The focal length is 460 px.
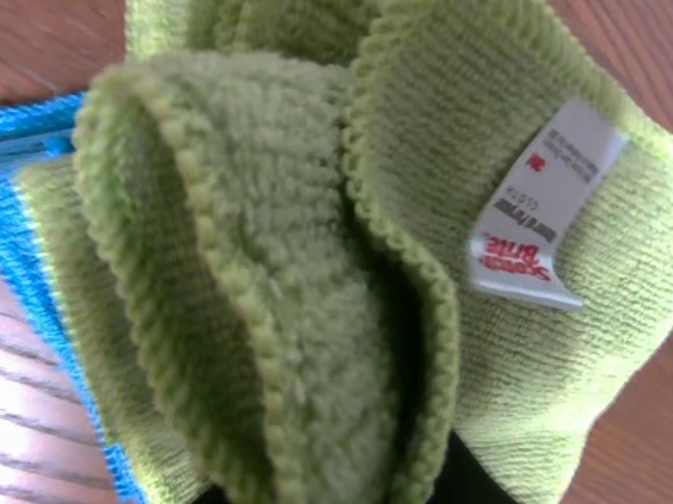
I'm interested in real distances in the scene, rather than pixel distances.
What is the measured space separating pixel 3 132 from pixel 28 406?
0.264 feet

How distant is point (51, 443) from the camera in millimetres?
144

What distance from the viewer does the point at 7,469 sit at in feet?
0.46

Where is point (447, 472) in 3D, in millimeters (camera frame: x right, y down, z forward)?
(16, 31, 63)

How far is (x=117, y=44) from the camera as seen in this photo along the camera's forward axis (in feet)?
0.43

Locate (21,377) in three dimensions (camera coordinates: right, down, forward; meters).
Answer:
(-0.093, 0.037, 0.137)

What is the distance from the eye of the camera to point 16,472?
141mm

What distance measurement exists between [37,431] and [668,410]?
34.7 cm

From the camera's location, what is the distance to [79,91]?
0.427ft

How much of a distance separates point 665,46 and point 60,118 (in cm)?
27.6

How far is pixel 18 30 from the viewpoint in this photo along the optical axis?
0.403ft

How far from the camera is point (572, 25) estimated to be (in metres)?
0.20

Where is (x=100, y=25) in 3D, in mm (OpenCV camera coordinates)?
(-66, -64, 130)

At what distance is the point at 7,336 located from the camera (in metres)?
0.13

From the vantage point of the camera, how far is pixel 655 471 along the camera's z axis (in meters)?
0.29
